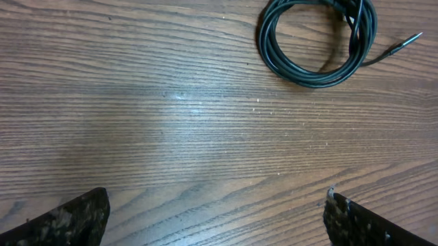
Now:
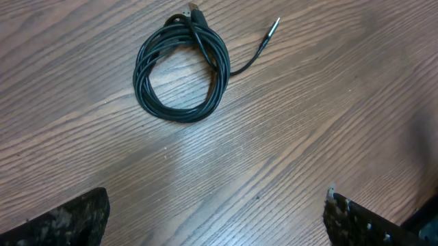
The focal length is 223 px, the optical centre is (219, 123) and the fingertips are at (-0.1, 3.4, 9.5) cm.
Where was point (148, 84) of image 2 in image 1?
[275, 24]
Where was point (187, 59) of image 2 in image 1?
[318, 24]
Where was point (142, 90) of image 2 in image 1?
[270, 27]
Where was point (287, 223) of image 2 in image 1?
out of view
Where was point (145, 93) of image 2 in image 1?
[271, 30]
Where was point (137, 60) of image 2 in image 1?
out of view
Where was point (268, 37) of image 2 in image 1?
[401, 46]
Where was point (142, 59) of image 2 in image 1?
out of view
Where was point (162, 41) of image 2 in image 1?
out of view
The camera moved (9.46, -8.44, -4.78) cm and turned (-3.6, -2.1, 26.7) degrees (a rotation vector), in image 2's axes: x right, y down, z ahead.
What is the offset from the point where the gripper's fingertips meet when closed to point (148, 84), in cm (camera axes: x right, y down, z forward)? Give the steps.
Match in image 1: (275, 24)
Lens distortion: small
Without the rotation = (275, 24) rotated by (3.6, 2.1, -26.7) degrees = (230, -11)
Shift in y = -11 - 84 = -95 px
Pixels from centre = -11 - 123 = -134 px
Depth = (focal length * move down - pixels from centre * move ahead) / shift = (223 * (-8.44) - (-134) * (-4.78)) / (-95) = (-1882.12 - 640.52) / (-95) = -2522.64 / (-95) = 26.6 cm
Right of the camera = (x - centre x) * depth / focal length = (148 - 219) * 26.6 / 223 = -8.5 cm
Down from the camera = (y - centre y) * depth / focal length = (84 - 123) * 26.6 / 223 = -4.7 cm
Offset = (right, down, depth) - fingertips = (-8.5, -4.7, 26.6) - (-0.1, 3.4, 9.5) = (-8.4, -8.1, 17.1) cm
Is that point where the fingertips would close? no
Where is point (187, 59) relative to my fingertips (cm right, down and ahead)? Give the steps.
Match in image 1: (318, 24)
Lens distortion: small
Without the rotation = (318, 24) rotated by (3.6, 2.1, -26.7) degrees = (270, -32)
Shift in y = -32 - 59 = -91 px
Pixels from centre = -32 - 123 = -155 px
Depth = (focal length * move down - pixels from centre * move ahead) / shift = (223 * (-8.44) - (-155) * (-4.78)) / (-91) = (-1882.12 - 740.9) / (-91) = -2623.02 / (-91) = 28.8 cm
Right of the camera = (x - centre x) * depth / focal length = (187 - 219) * 28.8 / 223 = -4.1 cm
Down from the camera = (y - centre y) * depth / focal length = (59 - 123) * 28.8 / 223 = -8.3 cm
Offset = (right, down, depth) - fingertips = (-4.1, -8.3, 28.8) - (-0.1, 3.4, 9.5) = (-4.0, -11.7, 19.3) cm
Is that point where the fingertips would close? no
